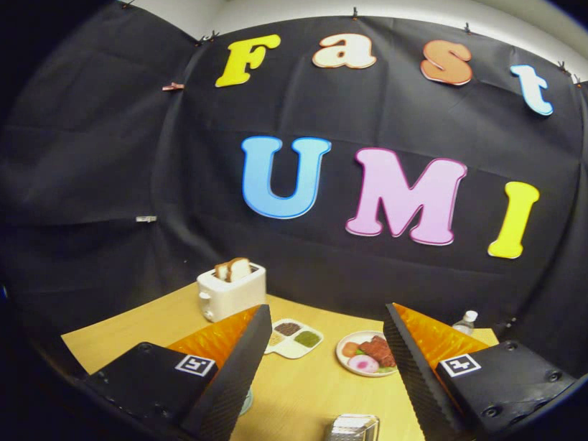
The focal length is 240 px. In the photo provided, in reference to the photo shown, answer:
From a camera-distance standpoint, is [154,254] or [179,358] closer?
[179,358]

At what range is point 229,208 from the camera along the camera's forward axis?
923 millimetres

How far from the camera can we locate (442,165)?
623mm

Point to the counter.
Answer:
(299, 392)

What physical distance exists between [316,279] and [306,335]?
0.271 meters

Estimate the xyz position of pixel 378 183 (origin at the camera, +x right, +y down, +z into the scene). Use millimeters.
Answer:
(266, -136, 710)

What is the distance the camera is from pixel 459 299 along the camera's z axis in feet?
2.159

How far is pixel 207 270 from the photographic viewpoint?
1017mm

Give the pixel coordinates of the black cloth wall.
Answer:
[105, 184]

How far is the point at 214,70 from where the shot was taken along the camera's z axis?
869mm

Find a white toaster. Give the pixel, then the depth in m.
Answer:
[230,293], 0.611 m

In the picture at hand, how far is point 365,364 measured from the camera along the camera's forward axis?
46.0cm

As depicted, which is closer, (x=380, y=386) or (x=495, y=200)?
(x=380, y=386)

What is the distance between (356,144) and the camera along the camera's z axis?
71.3 centimetres

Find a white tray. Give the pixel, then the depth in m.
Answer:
(296,340), 0.580 m

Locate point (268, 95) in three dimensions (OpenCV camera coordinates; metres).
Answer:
(-0.117, -0.547, 0.791)

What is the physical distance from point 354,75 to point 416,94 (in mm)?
235

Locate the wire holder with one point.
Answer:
(351, 432)

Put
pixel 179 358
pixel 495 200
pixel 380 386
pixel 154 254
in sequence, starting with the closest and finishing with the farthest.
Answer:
pixel 179 358, pixel 380 386, pixel 495 200, pixel 154 254

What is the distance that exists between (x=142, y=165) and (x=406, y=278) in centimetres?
124.5

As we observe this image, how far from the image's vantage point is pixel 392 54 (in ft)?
1.974

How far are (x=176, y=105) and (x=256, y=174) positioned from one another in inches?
26.38

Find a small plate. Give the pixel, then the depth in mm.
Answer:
[347, 361], 486 mm
